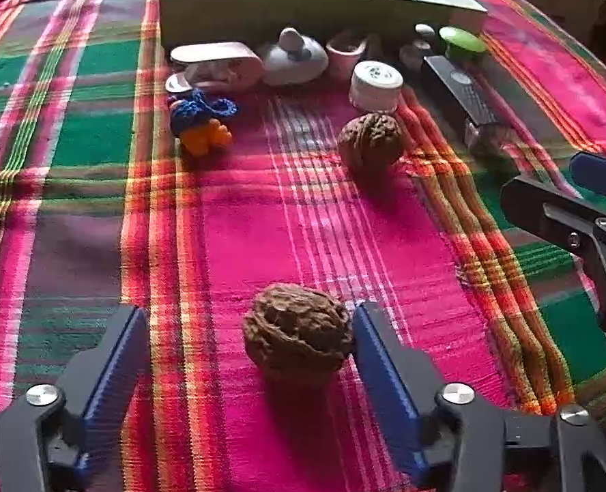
Out of pixel (285,417) and pixel (351,184), which is closer in?
pixel (285,417)
I'd like the distance from the camera to pixel (510,152).
21.2 centimetres
Checking: how far is pixel (164,35) from my camera right now?
21.3 centimetres
depth from camera for pixel (94,133)
17.4 centimetres
